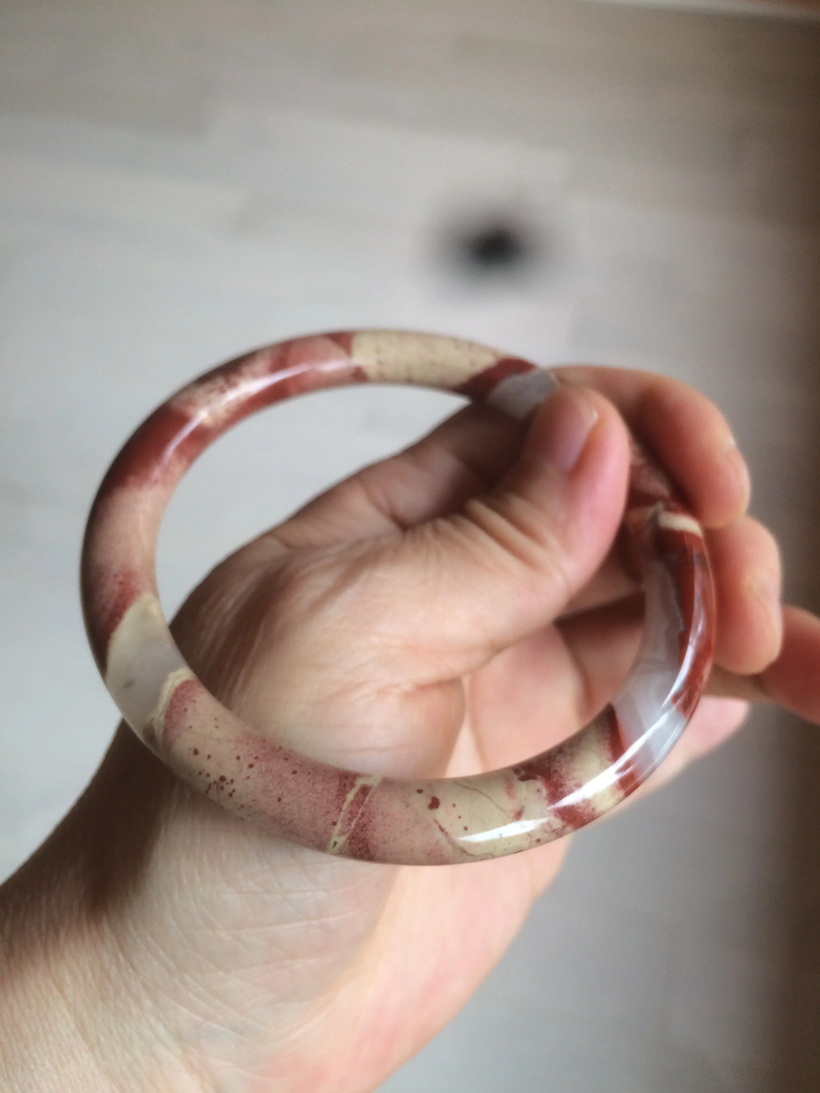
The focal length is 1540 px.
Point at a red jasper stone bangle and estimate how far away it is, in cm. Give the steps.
Pixel: (357, 794)
Endpoints: (91, 522), (677, 737)
Size in pixels = √((677 − 91)² + (737 − 522)²) = 624 px
Actual size ≈ 7.2 cm
Distance from the camera = focal length × actual size / size in pixels = 1540 × 7.2 / 624 = 17.8 cm
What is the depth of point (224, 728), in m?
0.169
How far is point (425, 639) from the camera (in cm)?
18.8
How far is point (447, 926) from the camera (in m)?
0.223
